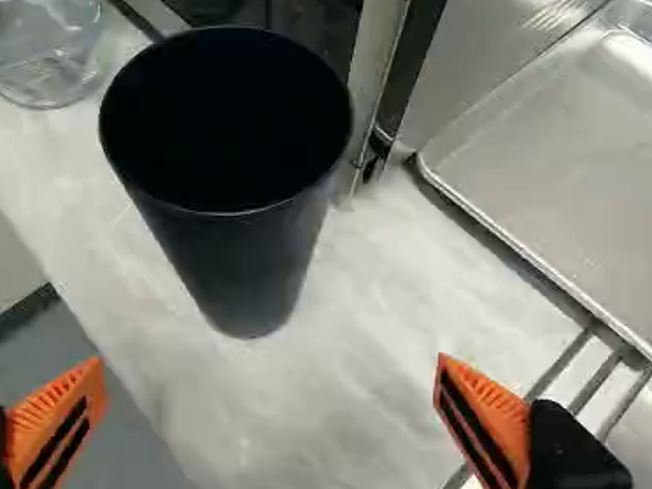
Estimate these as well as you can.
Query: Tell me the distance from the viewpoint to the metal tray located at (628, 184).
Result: 36.0 centimetres
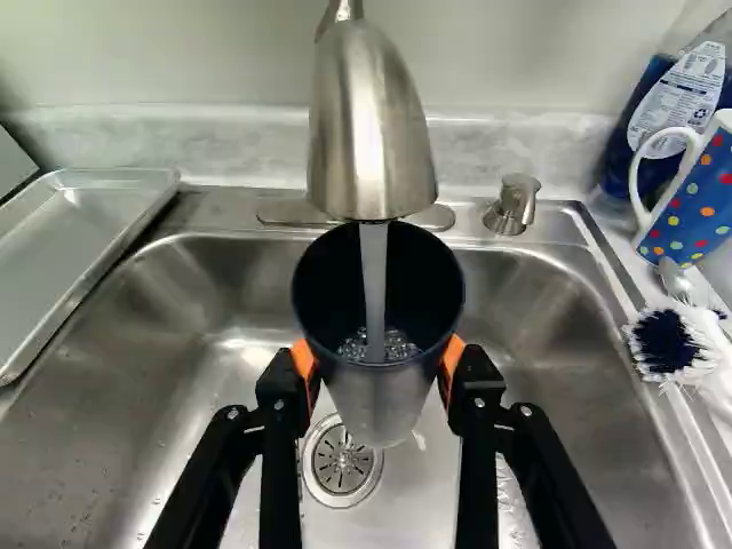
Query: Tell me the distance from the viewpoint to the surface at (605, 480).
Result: 22.2 centimetres
